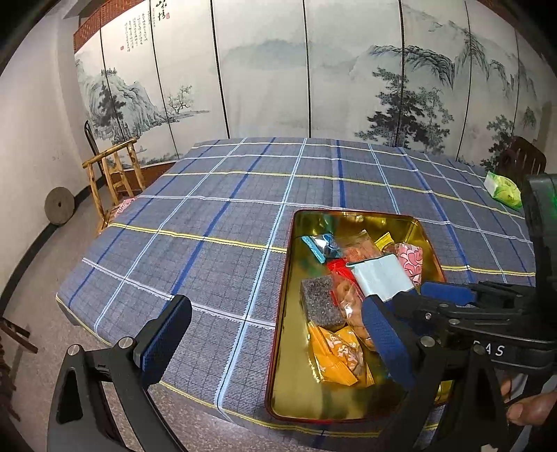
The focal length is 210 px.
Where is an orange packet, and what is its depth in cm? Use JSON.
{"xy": [339, 355], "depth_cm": 15.1}
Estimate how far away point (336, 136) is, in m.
1.082
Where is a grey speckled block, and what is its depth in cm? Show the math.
Position in the image: (320, 306)
Edges: (303, 310), (333, 301)
Apparent size = sqrt((333 - 303)^2 + (310 - 301)^2) = 31 px
Real size ≈ 3.1 cm
Distance from the camera = focal length * real size / apparent size = 210 * 3.1 / 31 = 21.0 cm
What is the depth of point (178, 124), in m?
1.236
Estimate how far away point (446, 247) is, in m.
0.269
